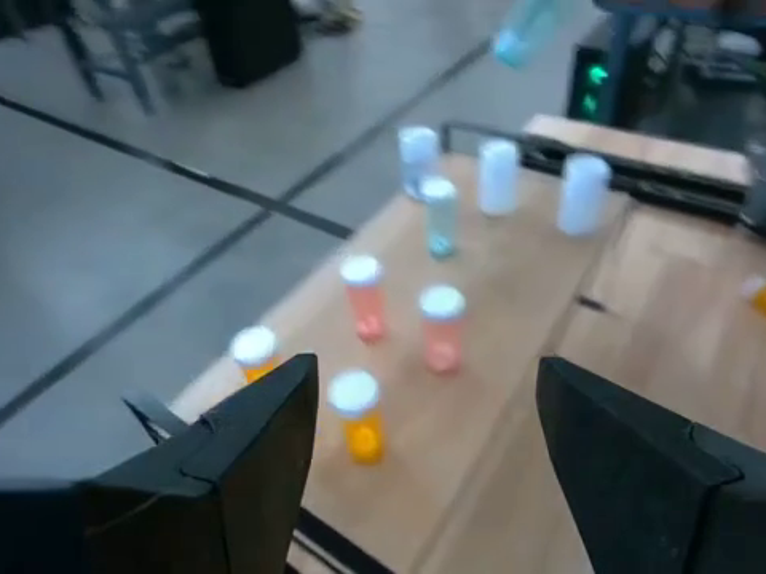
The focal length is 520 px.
Prompt: In the camera view, which horizontal direction from the gripper is the pink bottle at (361, 268) in?
Response: left

Prompt: Relative to the gripper, is the white cap at (353, 393) positioned on the left or the right in this image?
Response: left

Prompt: Which way in the image, up or down, should the robot move the pink bottle at (361, 268) to put it at the white cap at (353, 393)?
Response: down

